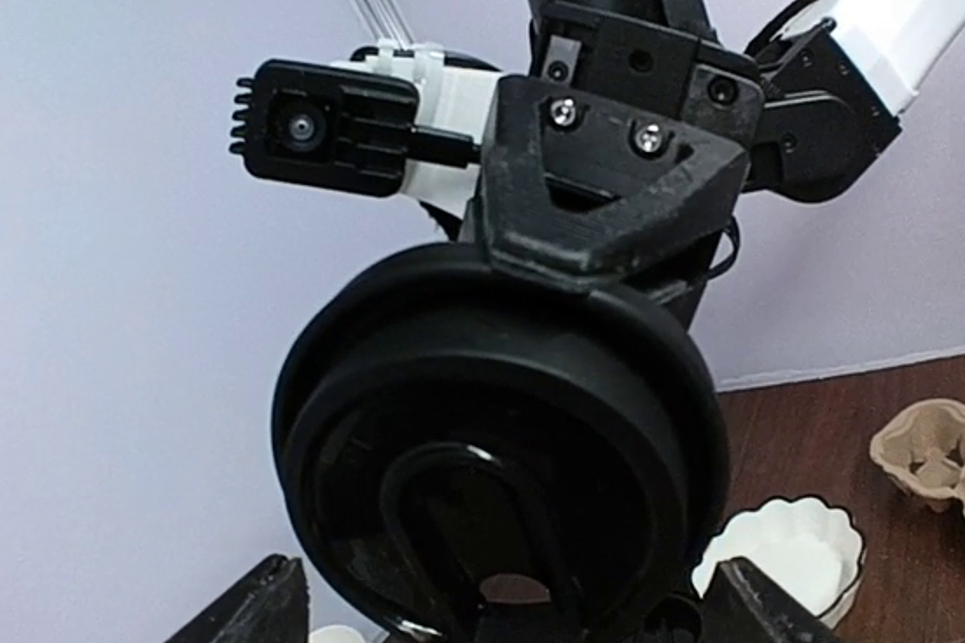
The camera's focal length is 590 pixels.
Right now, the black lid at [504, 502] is 0.019 m from the gripper tips.
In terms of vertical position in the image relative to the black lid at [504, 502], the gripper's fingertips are further down.
